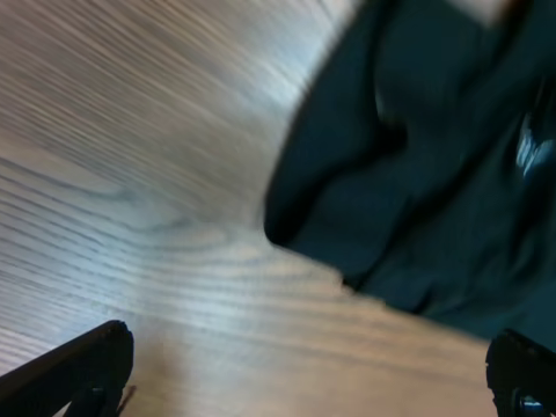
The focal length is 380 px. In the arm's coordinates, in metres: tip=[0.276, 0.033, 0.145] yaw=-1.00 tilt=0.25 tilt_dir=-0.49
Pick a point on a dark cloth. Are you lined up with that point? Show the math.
Dark cloth: at (480, 191)
Where the gripper would land: (259, 183)
Offset right in the picture ≈ 0.141 m
Offset up in the picture ≈ -0.006 m
Picture right, in the arm's axes = (cos(yaw), sin(yaw)) = (cos(-1.00), sin(-1.00)) = (0.540, -0.841)
Picture up, in the arm's axes = (-sin(yaw), cos(yaw)) = (0.841, 0.540)
Move = offset right * picture right + offset up * picture up = 0.141 * (0.540, -0.841) + (-0.006) * (0.841, 0.540) = (0.071, -0.122) m
Target = tip + move = (0.276, 0.033) + (0.071, -0.122) = (0.347, -0.089) m
Length of the move = sqrt(0.071^2 + (-0.122)^2) = 0.141 m
Lined up (within 0.02 m)? 0.141 >= 0.02, so no
